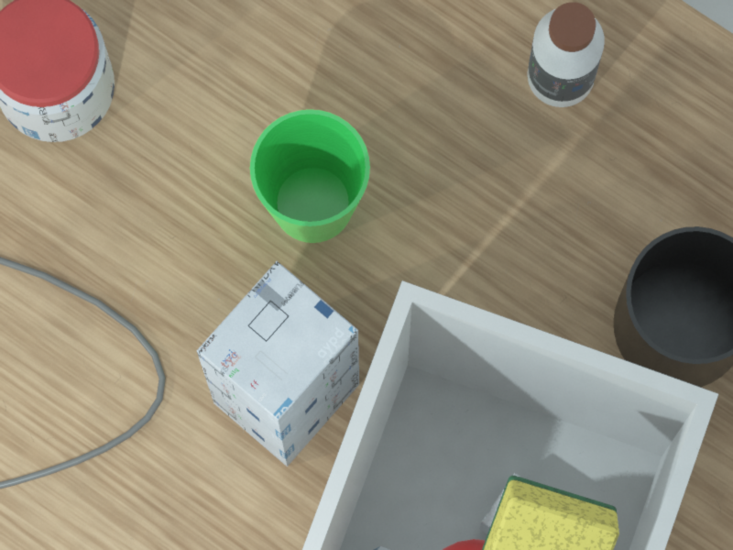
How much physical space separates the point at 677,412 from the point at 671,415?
1.6 centimetres

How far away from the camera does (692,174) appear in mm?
1984

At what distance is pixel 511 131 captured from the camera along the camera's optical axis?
1991 mm

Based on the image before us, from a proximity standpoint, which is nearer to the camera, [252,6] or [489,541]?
[489,541]

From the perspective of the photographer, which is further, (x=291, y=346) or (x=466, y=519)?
(x=466, y=519)

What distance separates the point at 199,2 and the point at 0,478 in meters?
0.355

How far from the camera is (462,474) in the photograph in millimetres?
1939

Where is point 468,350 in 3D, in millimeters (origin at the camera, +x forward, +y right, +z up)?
(1827, 64, -47)

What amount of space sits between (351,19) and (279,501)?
1.107 feet

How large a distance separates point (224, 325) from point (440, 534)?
259 mm

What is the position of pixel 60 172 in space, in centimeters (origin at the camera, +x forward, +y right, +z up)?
(198.5, -20.8, 7.0)

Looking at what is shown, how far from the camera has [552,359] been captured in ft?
5.768

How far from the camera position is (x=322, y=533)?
5.622 feet

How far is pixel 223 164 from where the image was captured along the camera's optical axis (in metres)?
1.986

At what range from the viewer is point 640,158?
6.518 ft

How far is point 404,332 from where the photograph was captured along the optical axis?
177.8 cm
